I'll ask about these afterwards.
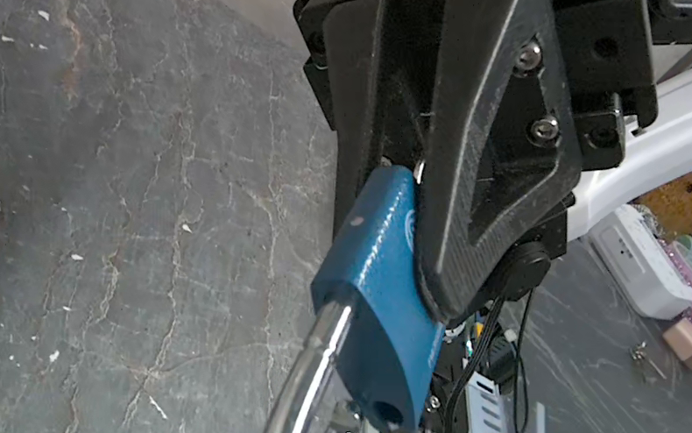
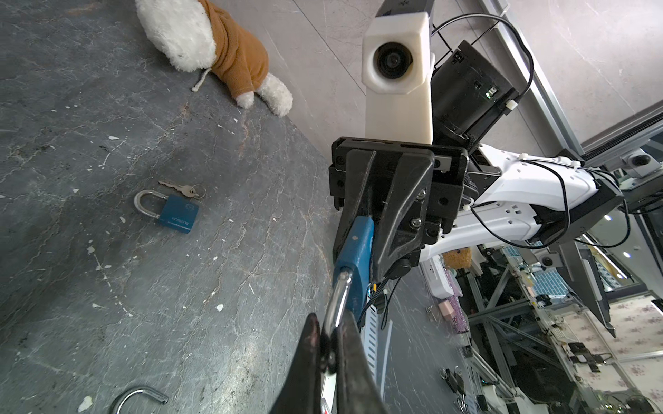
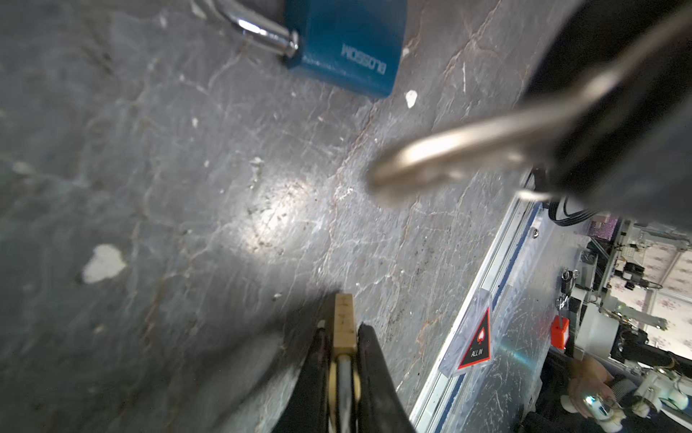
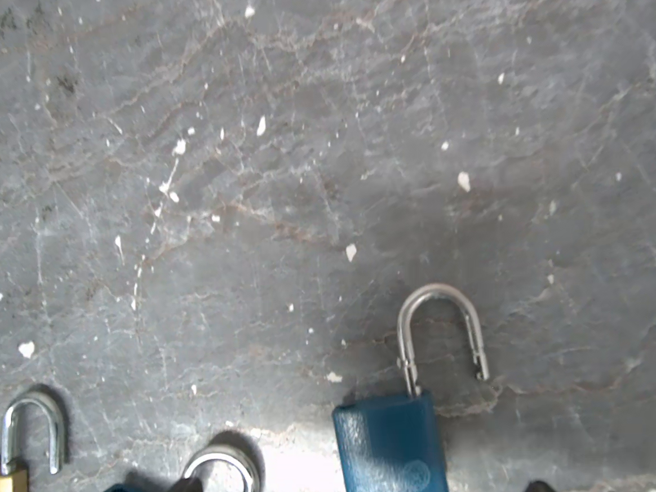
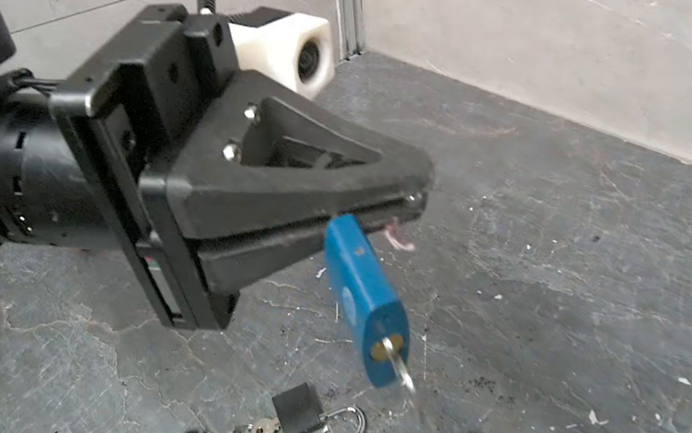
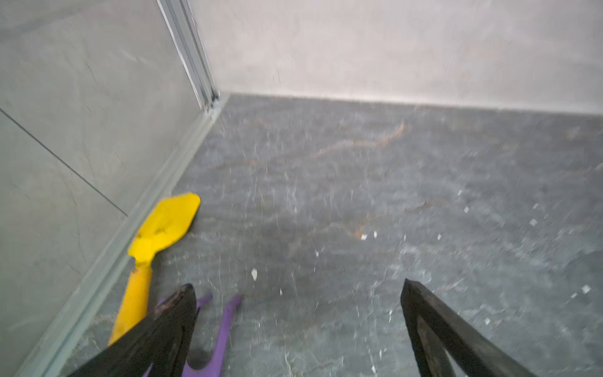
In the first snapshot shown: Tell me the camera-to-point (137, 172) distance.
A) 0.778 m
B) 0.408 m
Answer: B
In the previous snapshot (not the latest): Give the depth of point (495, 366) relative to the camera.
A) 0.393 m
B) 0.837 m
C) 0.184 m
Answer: A
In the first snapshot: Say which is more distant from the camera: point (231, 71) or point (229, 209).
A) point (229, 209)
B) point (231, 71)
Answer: B
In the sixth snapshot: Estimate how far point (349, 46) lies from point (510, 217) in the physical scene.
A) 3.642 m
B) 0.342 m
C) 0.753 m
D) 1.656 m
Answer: B
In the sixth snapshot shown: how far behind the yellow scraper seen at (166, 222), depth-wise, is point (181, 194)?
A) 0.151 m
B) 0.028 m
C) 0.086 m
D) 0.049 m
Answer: D
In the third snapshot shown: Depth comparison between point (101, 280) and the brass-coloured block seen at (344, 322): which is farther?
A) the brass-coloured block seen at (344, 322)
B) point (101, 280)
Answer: A
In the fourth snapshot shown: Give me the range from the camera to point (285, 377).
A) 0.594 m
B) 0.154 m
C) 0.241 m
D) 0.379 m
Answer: B
